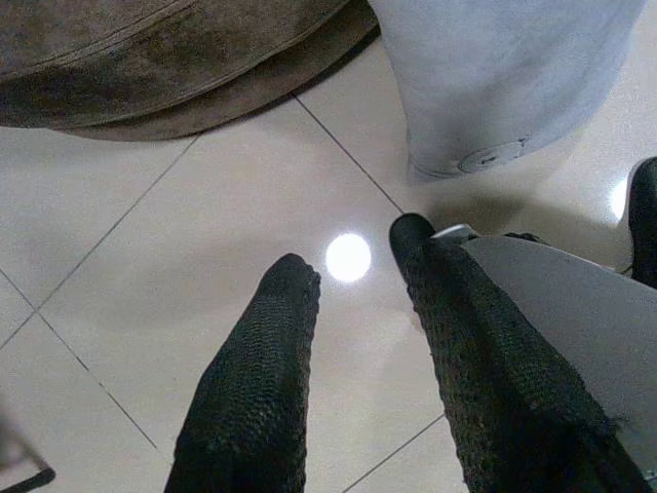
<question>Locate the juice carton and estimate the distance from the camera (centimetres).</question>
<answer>Not in the image.</answer>
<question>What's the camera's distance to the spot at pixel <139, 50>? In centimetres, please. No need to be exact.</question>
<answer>30 cm.</answer>
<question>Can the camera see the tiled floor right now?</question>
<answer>Yes.</answer>
